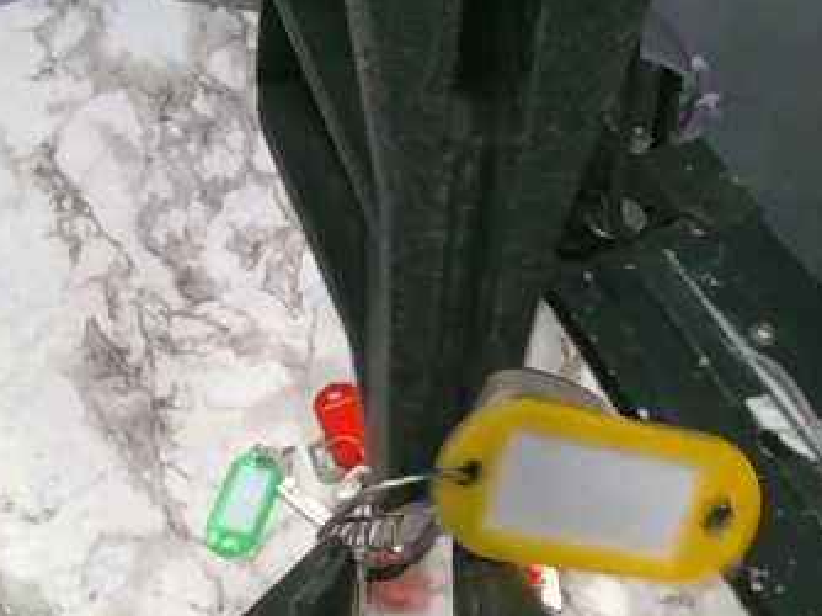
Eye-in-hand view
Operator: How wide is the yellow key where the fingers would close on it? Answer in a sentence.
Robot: To grasp the yellow key, the gripper must open about 2.2 centimeters.
